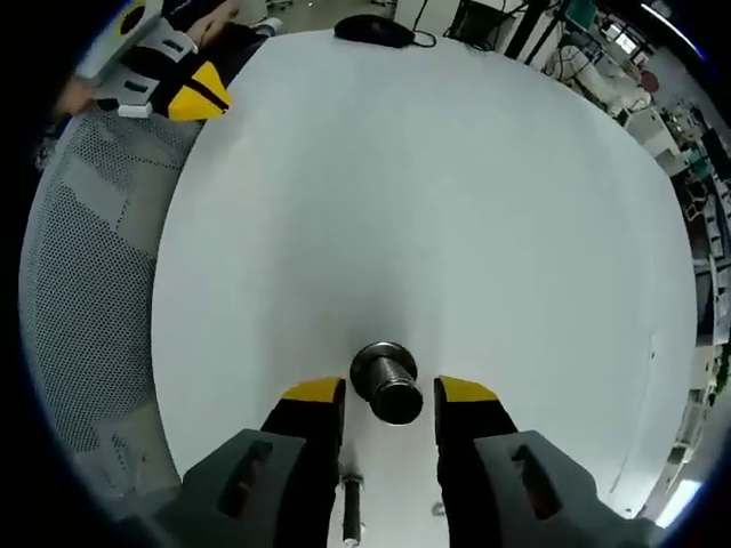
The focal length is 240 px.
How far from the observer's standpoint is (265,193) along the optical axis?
157 millimetres

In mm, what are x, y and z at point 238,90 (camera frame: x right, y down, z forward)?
(-164, -210, 180)

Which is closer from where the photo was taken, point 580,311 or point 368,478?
point 368,478

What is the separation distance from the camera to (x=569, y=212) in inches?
7.03

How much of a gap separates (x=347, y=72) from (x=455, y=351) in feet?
0.929

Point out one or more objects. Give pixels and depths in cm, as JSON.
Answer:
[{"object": "metal cylinder", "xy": [388, 383], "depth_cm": 7.8}]

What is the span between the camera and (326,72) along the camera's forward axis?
190 millimetres

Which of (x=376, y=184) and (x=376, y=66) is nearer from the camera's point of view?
(x=376, y=184)

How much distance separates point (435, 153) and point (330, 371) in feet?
0.584

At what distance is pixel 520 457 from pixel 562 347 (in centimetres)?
15.9

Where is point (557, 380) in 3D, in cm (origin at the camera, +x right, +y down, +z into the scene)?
(14.9, 9.1, 14.7)

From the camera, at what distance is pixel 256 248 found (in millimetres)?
149

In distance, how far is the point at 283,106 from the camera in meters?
0.175

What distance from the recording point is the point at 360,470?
0.410 feet

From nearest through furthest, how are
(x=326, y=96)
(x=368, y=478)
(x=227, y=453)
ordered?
(x=227, y=453) → (x=368, y=478) → (x=326, y=96)

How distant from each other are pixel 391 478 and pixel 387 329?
114 millimetres

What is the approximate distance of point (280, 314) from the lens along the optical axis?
0.466 ft

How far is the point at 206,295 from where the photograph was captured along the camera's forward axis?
0.139 m
